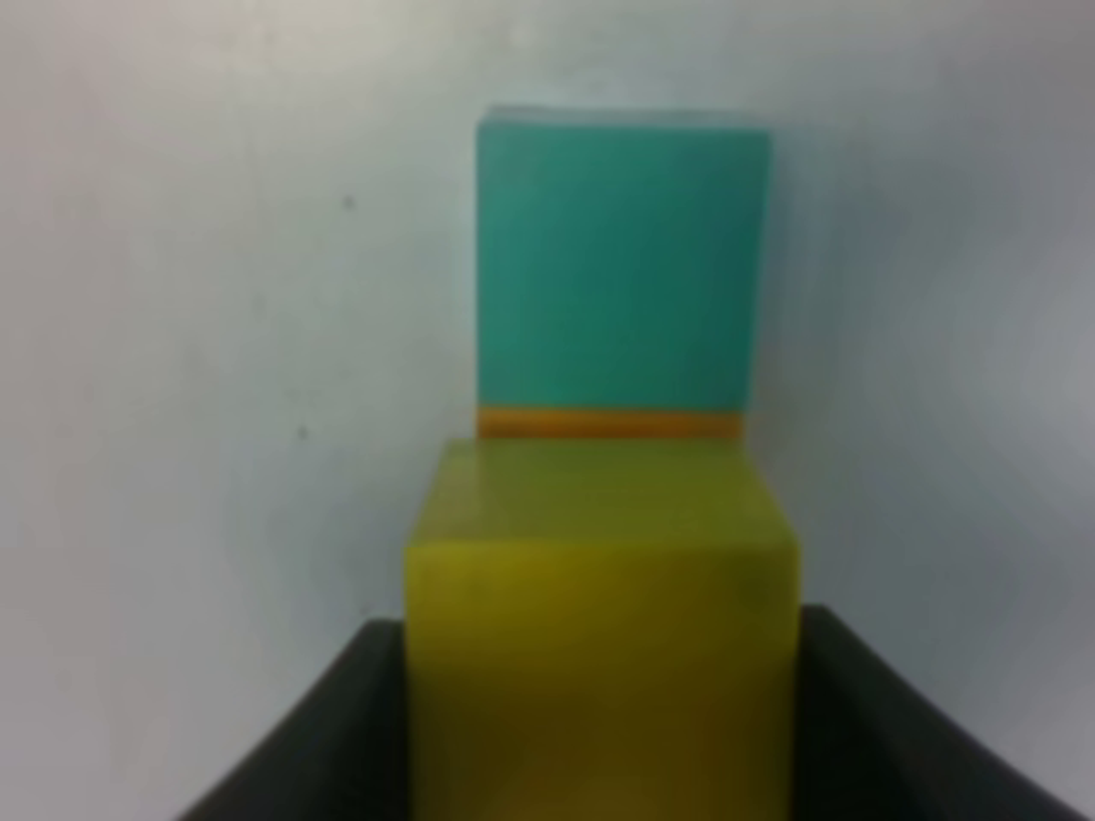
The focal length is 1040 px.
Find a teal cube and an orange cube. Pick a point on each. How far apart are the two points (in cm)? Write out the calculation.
Teal cube: at (618, 257), depth ≈ 16.2 cm
Orange cube: at (608, 421), depth ≈ 17.0 cm
Difference across the image ≈ 2.6 cm
Depth difference = 17.0 - 16.2 = 0.8 cm
Distance = √(difference across the image² + depth difference²) = √(2.6² + 0.8²) = 2.7 cm
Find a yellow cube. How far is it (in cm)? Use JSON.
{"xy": [601, 649], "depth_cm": 12.9}
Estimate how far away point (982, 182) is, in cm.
17.8
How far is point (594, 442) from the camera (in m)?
0.172
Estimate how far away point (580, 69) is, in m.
0.168
